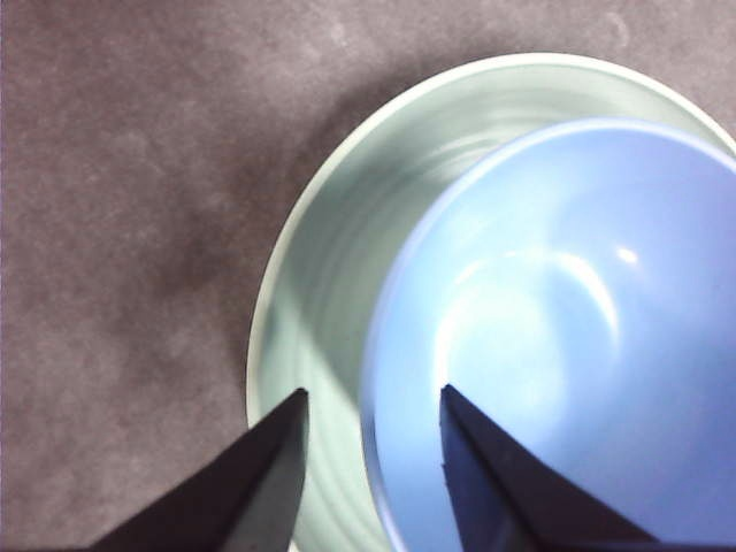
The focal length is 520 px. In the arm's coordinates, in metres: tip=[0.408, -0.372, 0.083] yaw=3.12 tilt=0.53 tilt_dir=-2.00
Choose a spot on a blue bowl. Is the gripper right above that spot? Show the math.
Blue bowl: pixel (560, 288)
Spot straight below the gripper: (380, 402)
Gap right in the image ≈ 0.074 m
Gap up in the image ≈ 0.033 m
Image right, in the arm's axes = (cos(yaw), sin(yaw)) = (cos(3.12), sin(3.12)) = (-1.000, 0.022)
Image up, in the arm's axes = (-sin(yaw), cos(yaw)) = (-0.022, -1.000)
Move = gap right * image right + gap up * image up = 0.074 * (-1.000, 0.022) + 0.033 * (-0.022, -1.000) = (-0.075, -0.031) m
Goal = tip + move = (0.408, -0.372) + (-0.075, -0.031) = (0.333, -0.403) m
Length of the move = sqrt((-0.075)^2 + (-0.031)^2) = 0.081 m
Lined up (within 0.02 m)? 0.081 >= 0.02, so no
